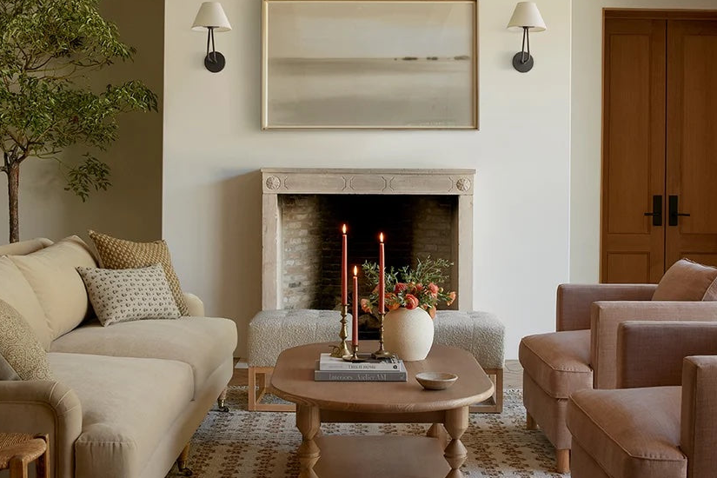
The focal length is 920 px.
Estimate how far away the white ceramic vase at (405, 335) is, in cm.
360.5
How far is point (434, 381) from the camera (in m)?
3.205
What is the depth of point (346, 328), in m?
3.662
